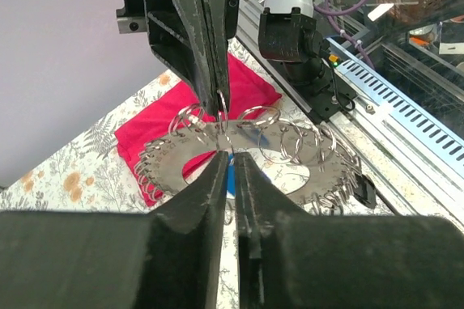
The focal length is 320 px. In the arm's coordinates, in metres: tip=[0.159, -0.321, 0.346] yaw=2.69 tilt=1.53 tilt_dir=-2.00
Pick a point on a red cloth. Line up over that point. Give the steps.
Red cloth: pixel (252, 91)
Spot straight below the gripper: (343, 280)
Gap right in the image ≈ -0.097 m
Gap up in the image ≈ 0.322 m
Image right, in the arm's axes = (cos(yaw), sin(yaw)) = (cos(2.69), sin(2.69)) = (-0.900, 0.436)
Image up, in the arm's axes = (-sin(yaw), cos(yaw)) = (-0.436, -0.900)
Move = gap right · image right + gap up · image up = -0.097 · (-0.900, 0.436) + 0.322 · (-0.436, -0.900) = (-0.053, -0.332) m
New position = tip + move = (0.159, -0.321) + (-0.053, -0.332) = (0.106, -0.653) m
Distance to move = √((-0.053)² + (-0.332)²) = 0.336 m
Lined up already (within 0.02 m)? 0.336 ≥ 0.02, so no
